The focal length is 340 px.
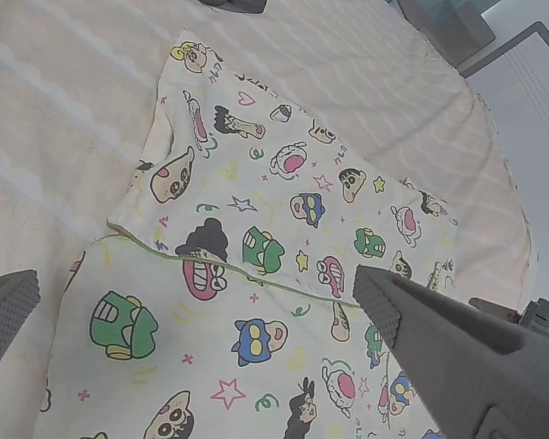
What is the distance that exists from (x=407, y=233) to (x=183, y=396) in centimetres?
37.0

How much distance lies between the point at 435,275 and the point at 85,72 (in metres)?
0.50

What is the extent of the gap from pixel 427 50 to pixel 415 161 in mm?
641

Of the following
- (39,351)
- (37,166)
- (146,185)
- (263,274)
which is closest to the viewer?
(39,351)

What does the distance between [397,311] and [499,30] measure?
5.806 ft

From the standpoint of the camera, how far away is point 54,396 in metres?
0.18

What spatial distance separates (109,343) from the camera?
211 mm

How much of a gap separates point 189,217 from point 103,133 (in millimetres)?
101

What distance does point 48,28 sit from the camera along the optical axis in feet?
0.74

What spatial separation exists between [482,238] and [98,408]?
0.71 meters

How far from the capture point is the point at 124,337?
21.8 cm

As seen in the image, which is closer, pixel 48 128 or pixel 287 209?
pixel 48 128

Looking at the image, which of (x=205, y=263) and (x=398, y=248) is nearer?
(x=205, y=263)

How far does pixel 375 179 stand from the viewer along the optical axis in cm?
48.1

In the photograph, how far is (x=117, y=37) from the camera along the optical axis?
27.8cm

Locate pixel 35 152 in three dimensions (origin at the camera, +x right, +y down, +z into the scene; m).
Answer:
(-0.174, -0.040, 0.206)

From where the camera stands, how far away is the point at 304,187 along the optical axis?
0.41 meters

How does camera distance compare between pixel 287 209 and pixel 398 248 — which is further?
pixel 398 248

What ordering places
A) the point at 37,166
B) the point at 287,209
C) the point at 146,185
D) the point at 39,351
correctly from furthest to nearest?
the point at 287,209 → the point at 146,185 → the point at 37,166 → the point at 39,351

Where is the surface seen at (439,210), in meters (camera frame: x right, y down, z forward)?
(0.259, -0.003, 0.533)

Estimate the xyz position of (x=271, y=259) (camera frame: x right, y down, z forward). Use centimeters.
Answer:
(-0.2, 3.8, 33.5)

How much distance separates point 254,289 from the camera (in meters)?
0.31

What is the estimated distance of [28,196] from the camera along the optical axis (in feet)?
0.65
